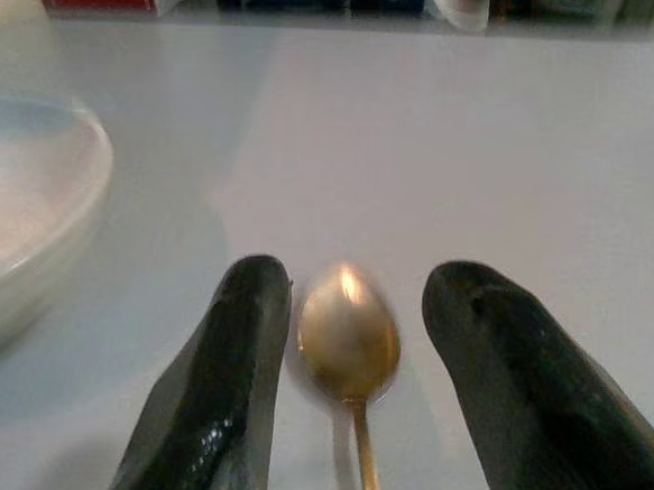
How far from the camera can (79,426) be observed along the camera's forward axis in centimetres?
15.0

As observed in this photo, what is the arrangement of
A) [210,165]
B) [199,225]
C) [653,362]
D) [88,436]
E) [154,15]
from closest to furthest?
[88,436]
[653,362]
[199,225]
[210,165]
[154,15]

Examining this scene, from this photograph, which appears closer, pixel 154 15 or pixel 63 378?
pixel 63 378

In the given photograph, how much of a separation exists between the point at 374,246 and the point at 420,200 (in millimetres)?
52

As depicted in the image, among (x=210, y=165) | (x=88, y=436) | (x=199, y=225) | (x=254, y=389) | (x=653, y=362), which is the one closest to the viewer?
(x=254, y=389)

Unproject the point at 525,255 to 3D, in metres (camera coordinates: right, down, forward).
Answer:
(0.099, 0.005, 0.226)

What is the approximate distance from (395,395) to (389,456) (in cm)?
2.2

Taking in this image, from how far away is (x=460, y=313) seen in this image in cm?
8.5

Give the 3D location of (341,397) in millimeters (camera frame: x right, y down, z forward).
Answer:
(5, 54, 160)

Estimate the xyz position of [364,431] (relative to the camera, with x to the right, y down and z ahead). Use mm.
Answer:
(12, 62, 152)

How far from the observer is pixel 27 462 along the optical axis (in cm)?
14.1

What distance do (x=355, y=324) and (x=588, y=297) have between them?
0.357 ft

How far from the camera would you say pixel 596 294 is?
0.677 feet

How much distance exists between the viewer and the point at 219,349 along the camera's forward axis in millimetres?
65

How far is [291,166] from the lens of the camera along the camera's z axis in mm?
286

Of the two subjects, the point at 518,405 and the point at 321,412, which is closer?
the point at 518,405

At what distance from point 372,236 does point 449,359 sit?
0.14 m

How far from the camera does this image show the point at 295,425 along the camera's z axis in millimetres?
152

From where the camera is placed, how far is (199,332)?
71mm

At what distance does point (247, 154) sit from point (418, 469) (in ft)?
0.71

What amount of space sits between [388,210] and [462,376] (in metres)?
0.17

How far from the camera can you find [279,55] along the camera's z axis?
1.487ft

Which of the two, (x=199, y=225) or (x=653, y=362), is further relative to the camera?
(x=199, y=225)
